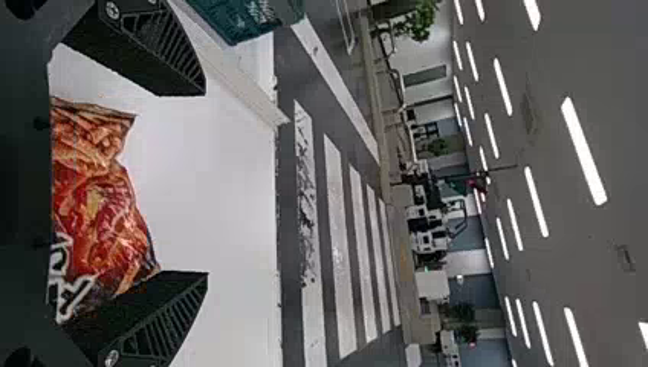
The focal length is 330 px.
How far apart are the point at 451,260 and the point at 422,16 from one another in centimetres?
1020.3

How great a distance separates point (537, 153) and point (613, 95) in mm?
2552

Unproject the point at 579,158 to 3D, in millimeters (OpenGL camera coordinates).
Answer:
(2846, 270, -3736)

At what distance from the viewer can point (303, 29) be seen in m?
3.66

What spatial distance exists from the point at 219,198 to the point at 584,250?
507.5cm

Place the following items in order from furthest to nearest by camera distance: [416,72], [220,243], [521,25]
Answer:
[416,72] > [521,25] > [220,243]

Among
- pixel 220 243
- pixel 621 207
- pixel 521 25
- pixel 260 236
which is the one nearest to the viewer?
pixel 220 243

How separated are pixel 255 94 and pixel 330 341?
263.8 centimetres

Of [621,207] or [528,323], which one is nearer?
[621,207]

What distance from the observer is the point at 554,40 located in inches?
156.46

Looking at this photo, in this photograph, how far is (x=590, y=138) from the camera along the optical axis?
11.501 feet

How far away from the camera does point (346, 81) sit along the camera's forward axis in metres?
5.29

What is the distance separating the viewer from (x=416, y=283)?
23.733ft

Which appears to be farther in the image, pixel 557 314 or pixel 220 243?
pixel 557 314

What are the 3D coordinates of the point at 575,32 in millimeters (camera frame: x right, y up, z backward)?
(2574, 1562, -3441)

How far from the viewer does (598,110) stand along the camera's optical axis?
10.660 feet

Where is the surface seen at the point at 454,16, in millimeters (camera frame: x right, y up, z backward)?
(3967, 5258, -10436)

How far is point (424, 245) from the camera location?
8845 mm

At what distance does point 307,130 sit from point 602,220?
3343 millimetres

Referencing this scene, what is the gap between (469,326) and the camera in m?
13.26

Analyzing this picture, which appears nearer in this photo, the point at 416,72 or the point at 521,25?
the point at 521,25

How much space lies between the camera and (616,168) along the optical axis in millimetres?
3122

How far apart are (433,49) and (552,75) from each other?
8602mm
